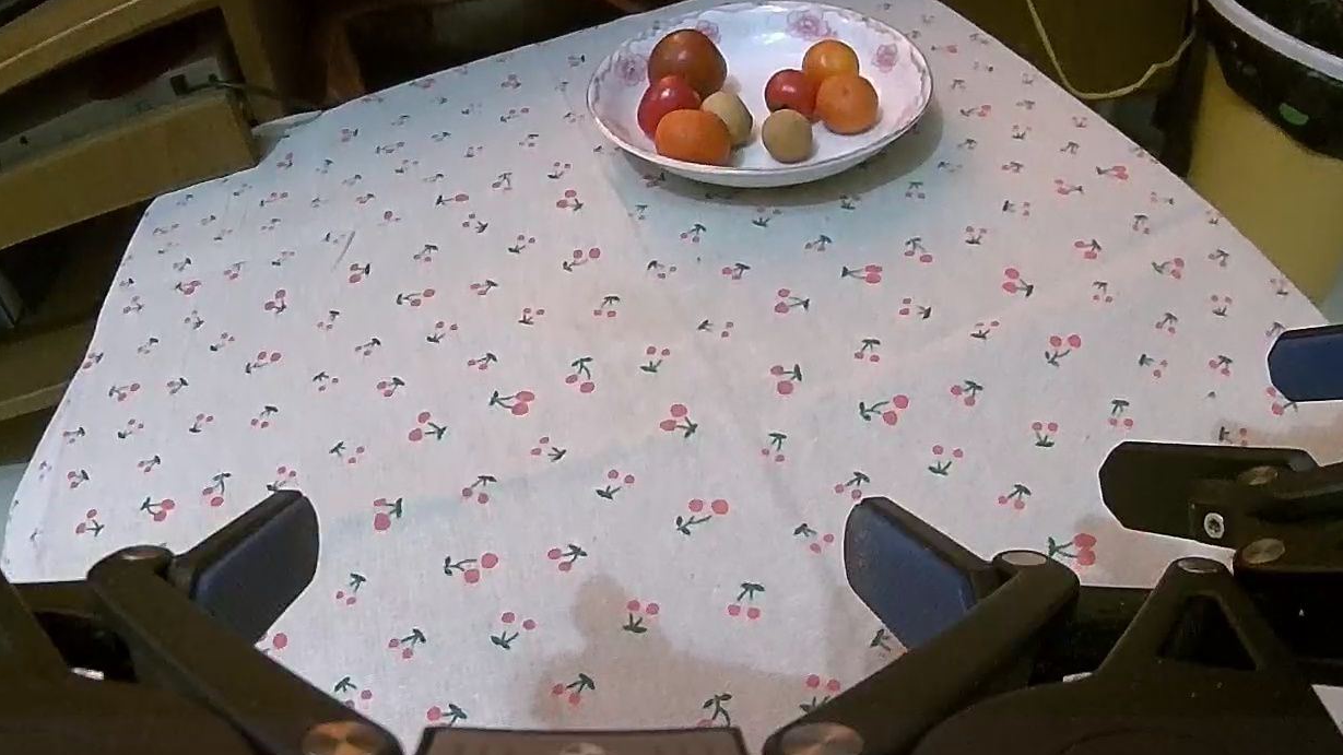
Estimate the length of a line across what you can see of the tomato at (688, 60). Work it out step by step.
Real span ≈ 4.1 cm
Edges: (654, 47), (726, 75)
Span in pixels = √((726 - 654)² + (75 - 47)²) = 77 px
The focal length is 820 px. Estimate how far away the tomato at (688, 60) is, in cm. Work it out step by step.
Depth = focal length × real span / span in pixels = 820 × 4.1 / 77 = 43.7 cm
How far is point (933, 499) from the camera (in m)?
0.248
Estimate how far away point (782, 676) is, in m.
0.216
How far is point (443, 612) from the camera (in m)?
0.252
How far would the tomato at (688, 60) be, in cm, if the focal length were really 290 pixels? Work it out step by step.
Depth = focal length × real span / span in pixels = 290 × 4.1 / 77 = 15.4 cm
